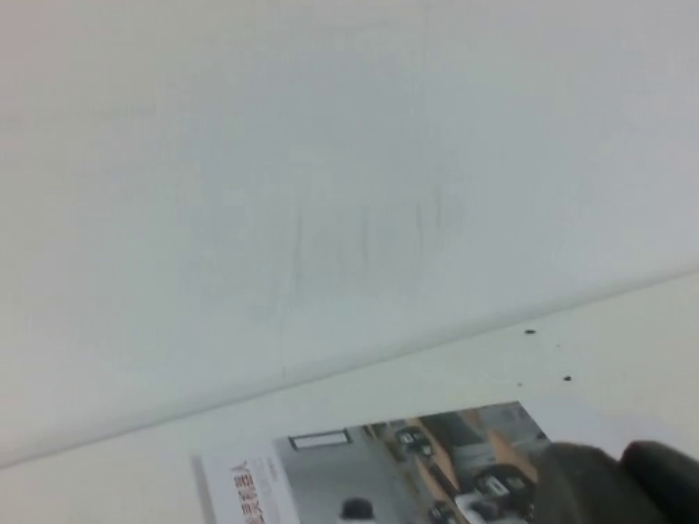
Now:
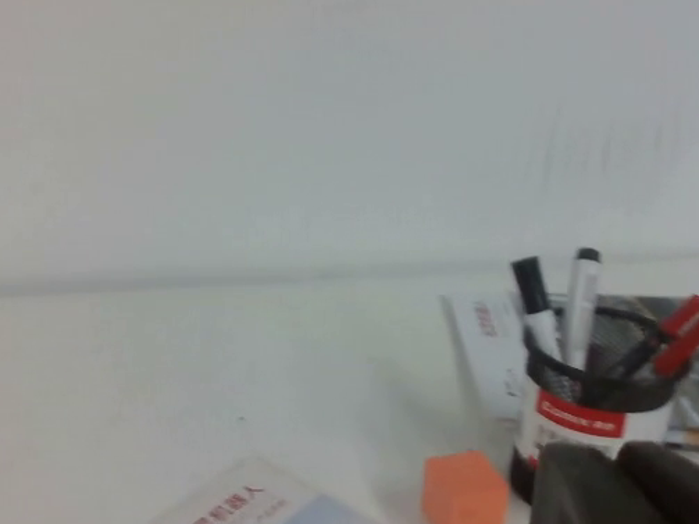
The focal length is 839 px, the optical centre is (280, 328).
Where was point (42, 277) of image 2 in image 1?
out of view
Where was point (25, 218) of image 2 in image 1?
out of view
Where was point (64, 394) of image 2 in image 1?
out of view
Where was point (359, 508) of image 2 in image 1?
out of view
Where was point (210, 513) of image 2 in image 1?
out of view
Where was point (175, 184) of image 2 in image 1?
out of view
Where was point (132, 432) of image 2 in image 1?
out of view
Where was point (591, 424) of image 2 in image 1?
out of view
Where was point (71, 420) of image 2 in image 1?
out of view
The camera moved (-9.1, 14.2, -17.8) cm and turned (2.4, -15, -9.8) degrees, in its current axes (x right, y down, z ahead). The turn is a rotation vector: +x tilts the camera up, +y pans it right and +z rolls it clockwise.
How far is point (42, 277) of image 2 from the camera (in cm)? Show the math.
In image 1: out of view, so can't triangulate
Depth by eye ≈ 77.5 cm
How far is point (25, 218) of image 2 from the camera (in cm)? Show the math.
In image 1: out of view, so can't triangulate
Depth by eye ≈ 74.4 cm
